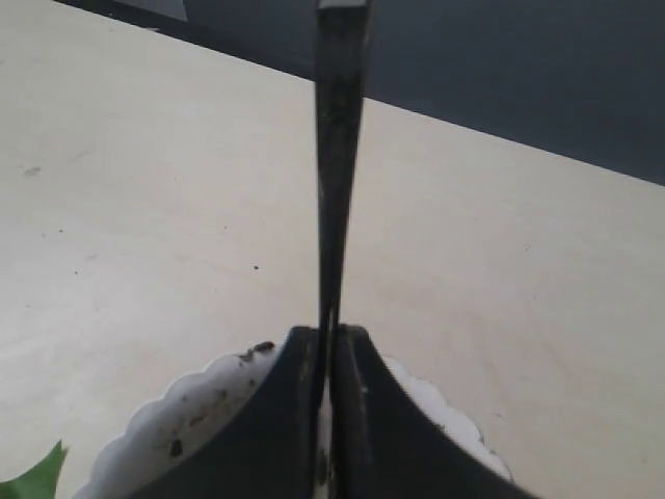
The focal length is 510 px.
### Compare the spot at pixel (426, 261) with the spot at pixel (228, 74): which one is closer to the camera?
spot at pixel (426, 261)

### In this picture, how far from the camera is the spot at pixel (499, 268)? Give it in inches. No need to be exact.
11

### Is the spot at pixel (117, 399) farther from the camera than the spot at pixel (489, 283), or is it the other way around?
spot at pixel (489, 283)

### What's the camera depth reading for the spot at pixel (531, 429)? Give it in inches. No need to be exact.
9

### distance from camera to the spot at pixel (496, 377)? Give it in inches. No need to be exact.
10

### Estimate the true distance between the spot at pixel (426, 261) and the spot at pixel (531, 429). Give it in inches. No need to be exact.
4

